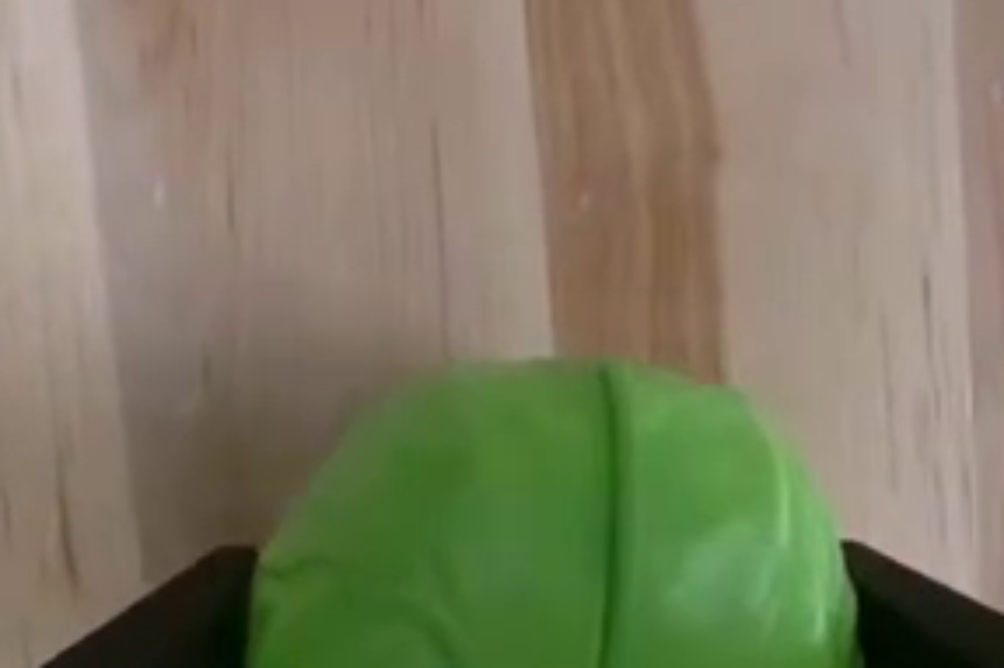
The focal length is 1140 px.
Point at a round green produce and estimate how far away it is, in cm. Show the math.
Location: (550, 641)
Edges: (250, 654), (858, 654)
Span in the image = 858 - 250 = 608 px
Actual span ≈ 4.8 cm
Depth = focal length × actual span / span in the image = 1140 × 4.8 / 608 = 9.0 cm
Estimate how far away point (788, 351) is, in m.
0.122
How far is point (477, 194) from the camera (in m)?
0.117
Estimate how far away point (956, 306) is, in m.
0.122
